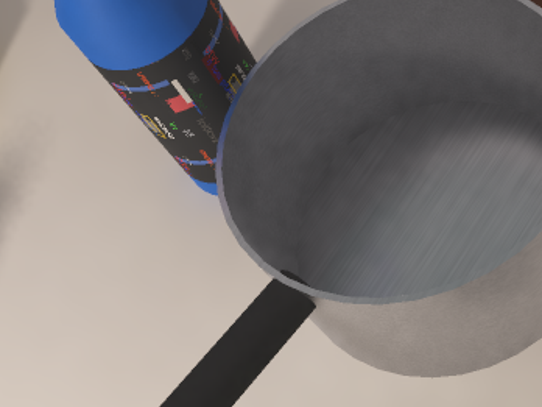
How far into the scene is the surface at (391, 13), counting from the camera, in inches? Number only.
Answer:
17.4
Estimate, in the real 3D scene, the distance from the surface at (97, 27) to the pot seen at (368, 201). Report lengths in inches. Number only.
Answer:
6.5
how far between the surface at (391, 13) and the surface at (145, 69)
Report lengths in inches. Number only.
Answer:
4.8
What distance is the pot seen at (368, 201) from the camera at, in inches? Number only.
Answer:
19.0
